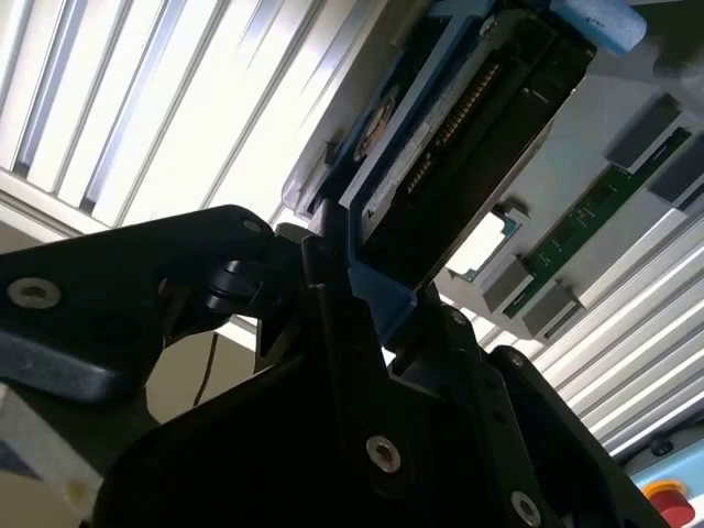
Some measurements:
**Question:** How much farther from the viewer is the spot at pixel (349, 51) than the spot at pixel (347, 376)?
**Answer:** 15.0 cm

**Question:** How much farther from the viewer is the disk at (462, 121) than the spot at pixel (88, 323)?
**Answer:** 4.5 cm

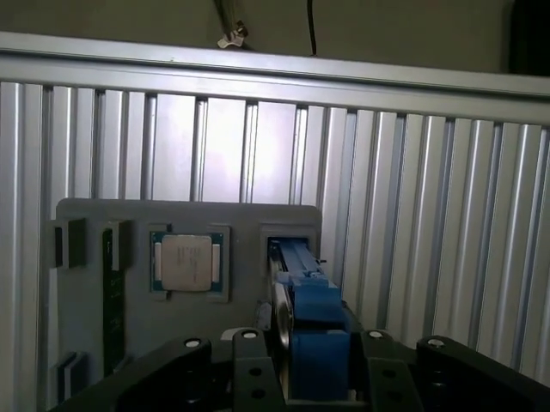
**Question:** How much farther from the viewer is the spot at pixel (172, 186) than the blue plastic bracket at (315, 344)?
**Answer:** 14.8 cm

**Question:** How much farther from the viewer is the spot at pixel (474, 47) than the spot at pixel (409, 378)?
**Answer:** 94.9 cm

